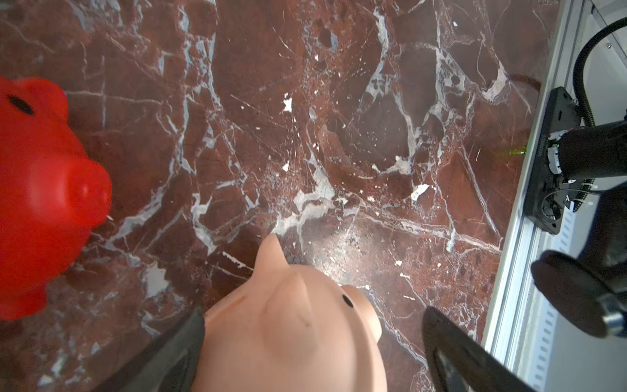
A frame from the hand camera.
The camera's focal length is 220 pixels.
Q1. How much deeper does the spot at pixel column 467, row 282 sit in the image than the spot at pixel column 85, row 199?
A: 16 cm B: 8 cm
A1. A

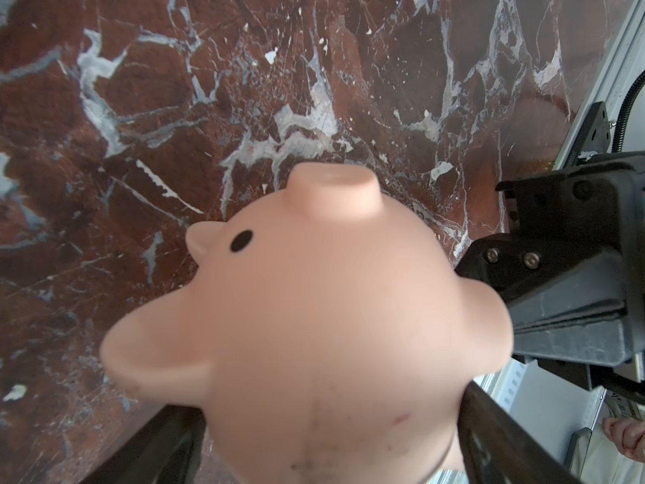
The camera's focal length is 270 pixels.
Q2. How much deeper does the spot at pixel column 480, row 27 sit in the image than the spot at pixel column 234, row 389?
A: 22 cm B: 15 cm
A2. B

